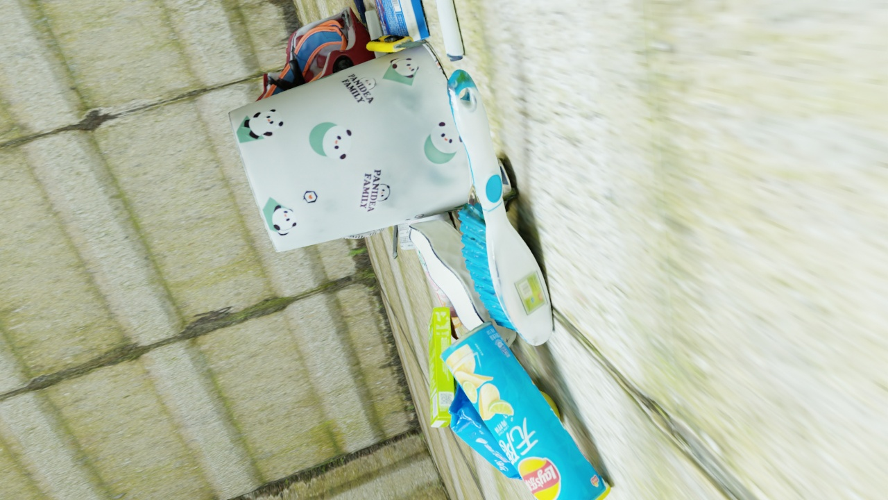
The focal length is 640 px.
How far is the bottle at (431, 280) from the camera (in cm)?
96.7
